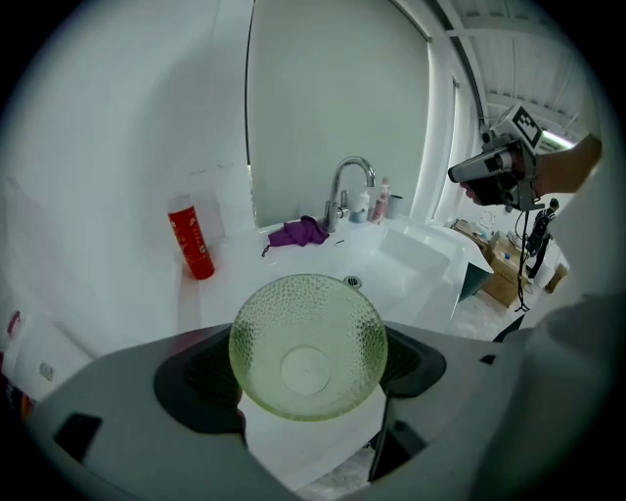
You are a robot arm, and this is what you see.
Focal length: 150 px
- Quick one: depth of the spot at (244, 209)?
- About 40.0 cm.
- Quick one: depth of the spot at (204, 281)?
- About 32.1 cm.
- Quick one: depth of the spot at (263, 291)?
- About 9.4 cm.
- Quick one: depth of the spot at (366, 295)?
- About 47.1 cm.
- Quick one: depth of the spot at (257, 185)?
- About 52.8 cm.
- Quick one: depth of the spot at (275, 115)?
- About 42.5 cm.
